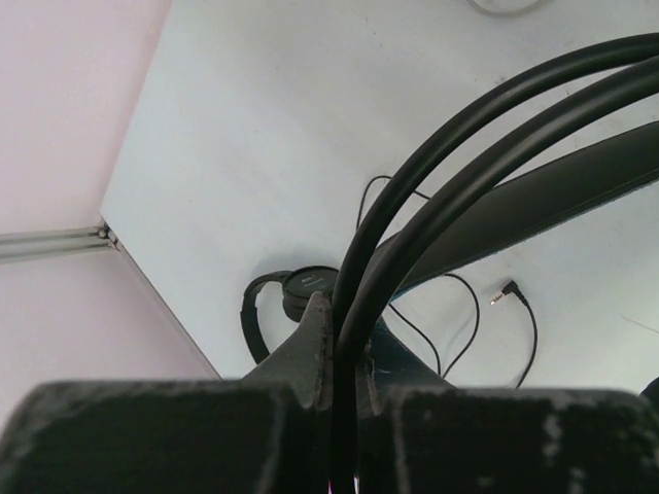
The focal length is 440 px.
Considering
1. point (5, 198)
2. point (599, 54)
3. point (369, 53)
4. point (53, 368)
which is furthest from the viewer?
point (5, 198)

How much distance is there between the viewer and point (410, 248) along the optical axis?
0.089m

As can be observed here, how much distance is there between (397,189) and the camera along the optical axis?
0.108 meters

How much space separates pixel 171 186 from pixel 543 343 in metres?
0.514

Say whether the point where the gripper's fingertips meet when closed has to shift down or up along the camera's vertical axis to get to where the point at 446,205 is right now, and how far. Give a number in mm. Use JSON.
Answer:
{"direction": "up", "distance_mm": 26}

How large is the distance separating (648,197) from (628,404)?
35.8 cm

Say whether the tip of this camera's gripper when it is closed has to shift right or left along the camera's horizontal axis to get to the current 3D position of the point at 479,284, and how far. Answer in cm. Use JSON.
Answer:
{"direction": "right", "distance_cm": 13.1}

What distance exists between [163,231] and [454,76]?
0.464m

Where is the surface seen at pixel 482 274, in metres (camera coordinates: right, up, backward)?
(0.139, -0.025, -0.394)

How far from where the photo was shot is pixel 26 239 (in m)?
0.703

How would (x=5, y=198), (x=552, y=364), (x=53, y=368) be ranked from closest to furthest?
(x=552, y=364) < (x=53, y=368) < (x=5, y=198)

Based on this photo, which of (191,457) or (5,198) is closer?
(191,457)

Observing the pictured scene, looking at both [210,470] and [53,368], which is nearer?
[210,470]

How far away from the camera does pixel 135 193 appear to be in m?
0.688

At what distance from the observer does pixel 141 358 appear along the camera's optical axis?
672 millimetres

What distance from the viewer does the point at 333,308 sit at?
116 mm

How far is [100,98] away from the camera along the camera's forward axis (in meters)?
0.626

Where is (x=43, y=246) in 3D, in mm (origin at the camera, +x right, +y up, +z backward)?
(-449, 1, -719)

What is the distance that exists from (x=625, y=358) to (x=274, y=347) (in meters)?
0.375

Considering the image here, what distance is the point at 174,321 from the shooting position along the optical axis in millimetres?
715

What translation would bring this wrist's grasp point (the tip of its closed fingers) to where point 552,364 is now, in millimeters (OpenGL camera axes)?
(185, -83, -218)

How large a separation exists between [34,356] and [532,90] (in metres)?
0.682

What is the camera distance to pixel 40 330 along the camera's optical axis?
0.628 metres

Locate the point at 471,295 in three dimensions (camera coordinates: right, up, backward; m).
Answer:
(0.131, -0.045, -0.402)

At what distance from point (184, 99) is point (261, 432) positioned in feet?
2.066

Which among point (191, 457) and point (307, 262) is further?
point (307, 262)

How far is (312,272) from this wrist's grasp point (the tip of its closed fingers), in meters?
0.325
